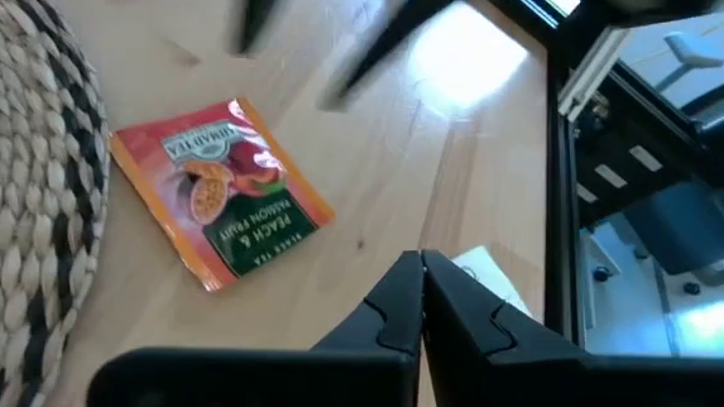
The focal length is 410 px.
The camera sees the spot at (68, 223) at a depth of 0.142 m.
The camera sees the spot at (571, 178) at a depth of 0.322 m.
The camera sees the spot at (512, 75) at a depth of 0.386 m.
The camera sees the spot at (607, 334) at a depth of 1.462 m.
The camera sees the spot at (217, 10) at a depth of 0.235 m.
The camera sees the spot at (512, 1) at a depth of 0.417 m.
